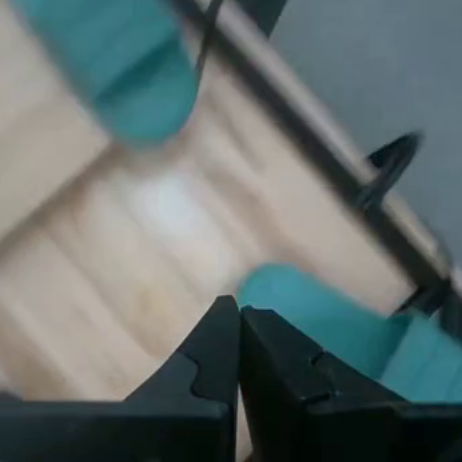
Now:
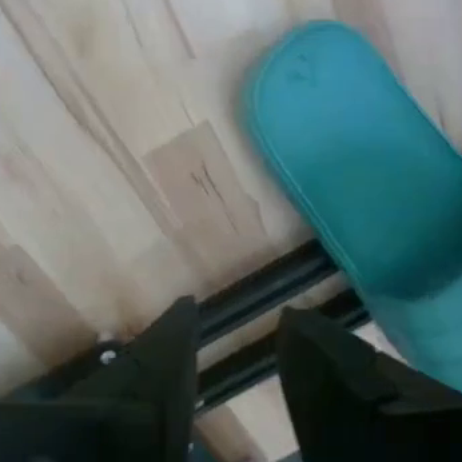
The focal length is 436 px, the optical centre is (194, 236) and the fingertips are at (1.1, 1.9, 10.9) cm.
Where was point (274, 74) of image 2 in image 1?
[250, 285]
